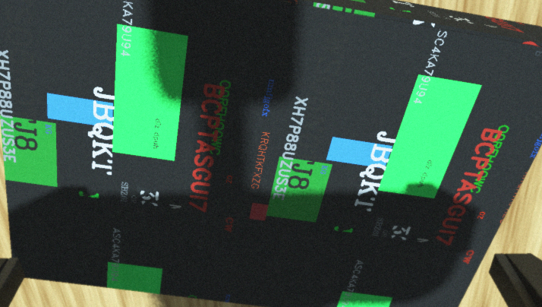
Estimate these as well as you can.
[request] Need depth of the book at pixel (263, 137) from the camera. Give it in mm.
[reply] 160 mm
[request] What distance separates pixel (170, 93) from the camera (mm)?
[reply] 151 mm
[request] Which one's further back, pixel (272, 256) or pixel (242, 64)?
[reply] pixel (272, 256)
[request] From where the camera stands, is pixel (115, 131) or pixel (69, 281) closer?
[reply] pixel (115, 131)
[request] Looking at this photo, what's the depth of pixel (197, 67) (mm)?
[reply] 147 mm
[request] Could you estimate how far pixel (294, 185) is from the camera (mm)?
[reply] 169 mm
